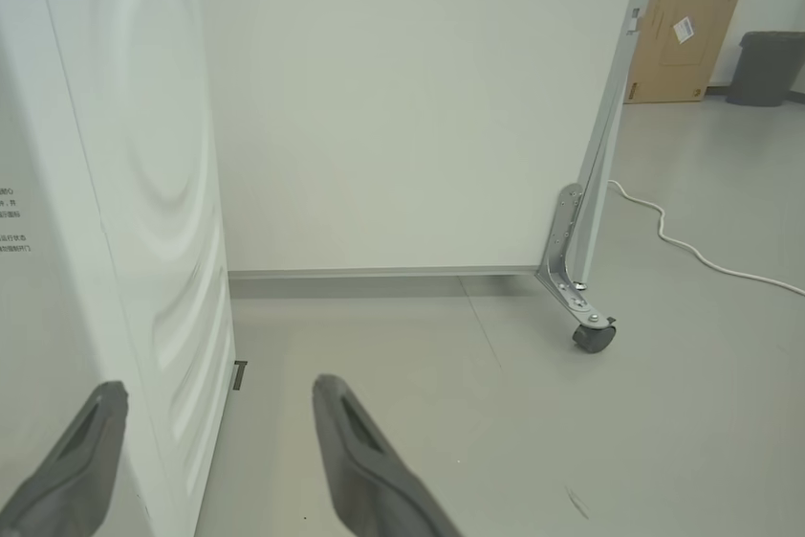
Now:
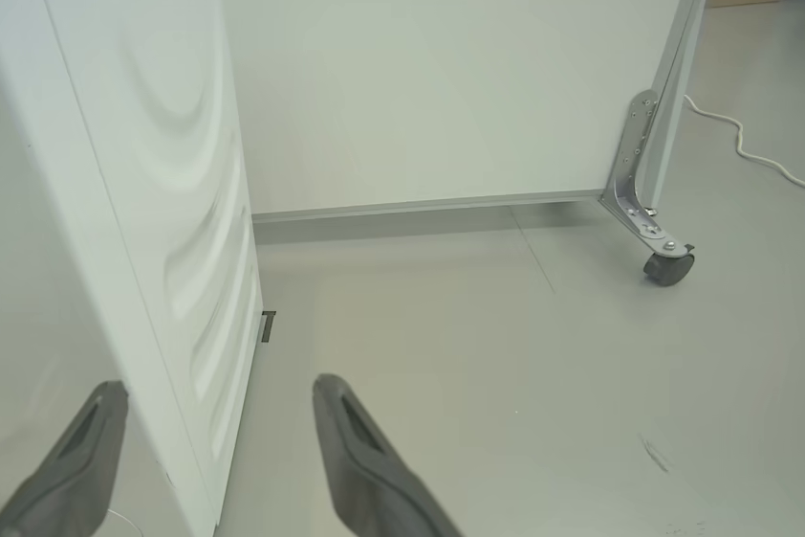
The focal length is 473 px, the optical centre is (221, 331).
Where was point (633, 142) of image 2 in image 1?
[563, 225]
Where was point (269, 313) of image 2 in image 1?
[240, 363]
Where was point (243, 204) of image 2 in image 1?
[221, 265]
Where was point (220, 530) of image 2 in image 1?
out of view
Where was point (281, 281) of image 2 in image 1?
[254, 334]
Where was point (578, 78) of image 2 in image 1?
[515, 170]
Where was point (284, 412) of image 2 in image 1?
[251, 456]
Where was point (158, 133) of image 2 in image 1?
[153, 213]
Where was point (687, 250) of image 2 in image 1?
[609, 322]
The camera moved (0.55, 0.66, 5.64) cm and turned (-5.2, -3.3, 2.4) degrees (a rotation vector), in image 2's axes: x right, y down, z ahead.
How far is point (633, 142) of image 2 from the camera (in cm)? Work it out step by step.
Match in image 1: (563, 225)
Lens distortion: too large to triangulate
Depth ≈ 67.4 cm
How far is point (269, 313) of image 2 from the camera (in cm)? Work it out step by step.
Match in image 1: (240, 363)
Lens distortion: small
With the camera's turn undone = (240, 363) rotated by (5.2, 3.3, -2.4) degrees = (268, 319)
Disparity in y = 319 - 313 = 6 px, too small to triangulate
Depth ≈ 71.4 cm
